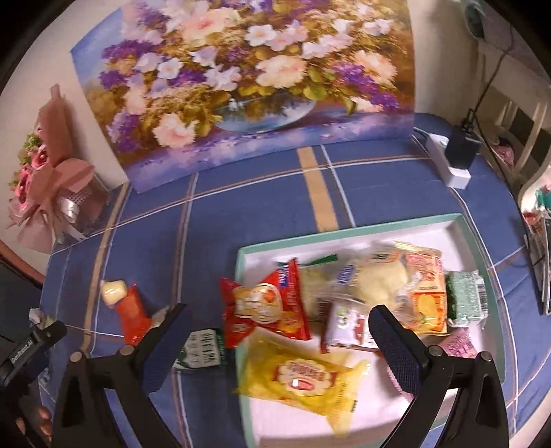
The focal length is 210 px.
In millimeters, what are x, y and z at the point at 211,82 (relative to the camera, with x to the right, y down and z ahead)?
(-105, -250, 248)

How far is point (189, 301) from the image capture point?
9.76 inches

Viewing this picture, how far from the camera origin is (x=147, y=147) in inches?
12.39

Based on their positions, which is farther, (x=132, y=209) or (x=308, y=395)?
(x=132, y=209)

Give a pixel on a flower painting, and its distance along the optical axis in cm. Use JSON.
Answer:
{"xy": [248, 79], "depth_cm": 25.3}

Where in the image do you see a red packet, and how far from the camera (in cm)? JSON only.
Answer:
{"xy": [265, 307], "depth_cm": 17.1}

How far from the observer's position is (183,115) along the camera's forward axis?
0.933ft

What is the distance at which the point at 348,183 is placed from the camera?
29.4cm

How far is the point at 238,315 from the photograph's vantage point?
168mm

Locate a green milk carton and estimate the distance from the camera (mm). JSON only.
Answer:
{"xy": [203, 350], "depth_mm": 191}

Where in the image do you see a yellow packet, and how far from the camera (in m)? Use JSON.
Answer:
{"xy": [303, 376], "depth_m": 0.145}

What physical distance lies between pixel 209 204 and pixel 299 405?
0.297 meters

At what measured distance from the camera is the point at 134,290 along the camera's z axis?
262 mm

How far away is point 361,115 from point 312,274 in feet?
0.960

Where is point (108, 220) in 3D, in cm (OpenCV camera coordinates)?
(-39.7, -5.2, 37.7)

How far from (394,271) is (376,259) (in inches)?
0.74

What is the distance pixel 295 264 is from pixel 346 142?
27.5 cm

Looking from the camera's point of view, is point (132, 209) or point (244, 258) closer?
point (244, 258)

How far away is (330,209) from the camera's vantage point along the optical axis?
0.276 m

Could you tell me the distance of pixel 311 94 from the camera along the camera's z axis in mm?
278

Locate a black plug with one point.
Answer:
(455, 155)

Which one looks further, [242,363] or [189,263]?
[189,263]

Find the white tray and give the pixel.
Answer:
(461, 227)
